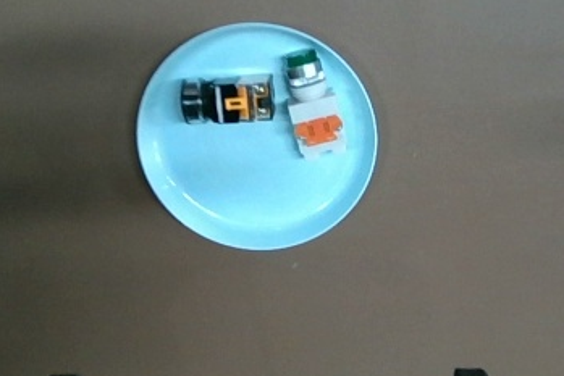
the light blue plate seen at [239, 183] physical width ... 18.4 cm
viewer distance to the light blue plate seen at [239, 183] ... 50.7 cm
